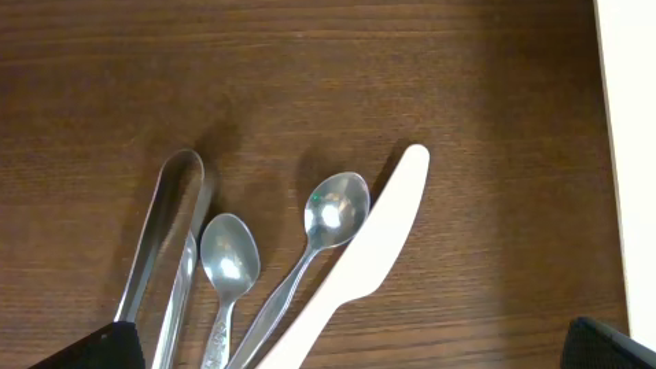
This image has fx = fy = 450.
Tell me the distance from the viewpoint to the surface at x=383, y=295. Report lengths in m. approximately 0.207 m
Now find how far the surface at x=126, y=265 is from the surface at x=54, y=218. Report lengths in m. approximately 0.044 m
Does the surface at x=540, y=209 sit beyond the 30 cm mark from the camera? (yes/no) no
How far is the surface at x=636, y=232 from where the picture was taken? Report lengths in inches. approximately 7.8 in
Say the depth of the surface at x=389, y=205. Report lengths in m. approximately 0.209 m
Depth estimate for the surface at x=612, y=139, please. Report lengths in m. approximately 0.176 m
